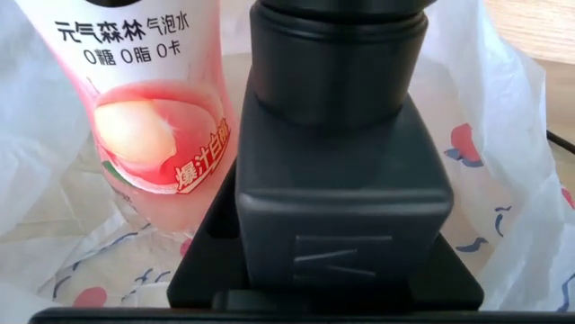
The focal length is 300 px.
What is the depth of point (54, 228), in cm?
14.1
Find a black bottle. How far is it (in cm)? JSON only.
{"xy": [344, 194], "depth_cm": 5.2}
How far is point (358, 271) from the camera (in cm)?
6.5
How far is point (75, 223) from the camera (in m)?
0.14
